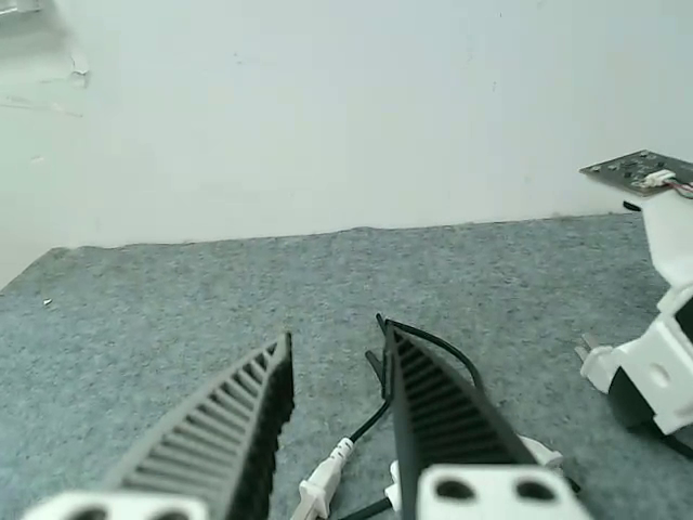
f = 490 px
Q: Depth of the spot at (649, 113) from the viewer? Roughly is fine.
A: 40 centimeters from the camera.
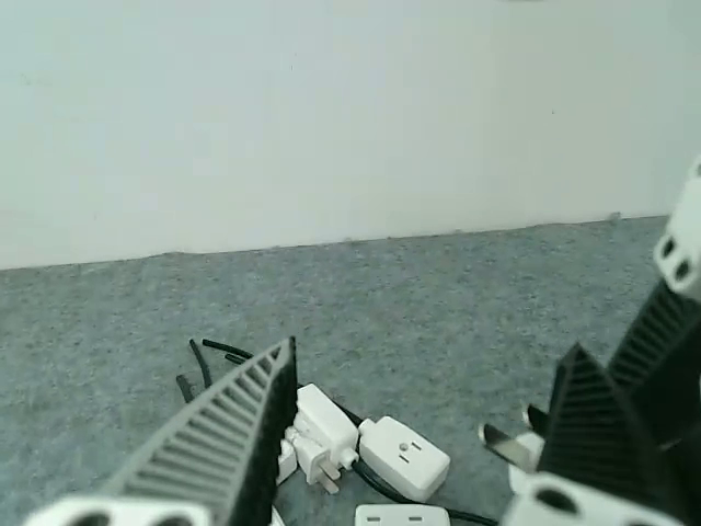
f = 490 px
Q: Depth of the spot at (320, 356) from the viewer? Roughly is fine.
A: 34 centimeters from the camera.
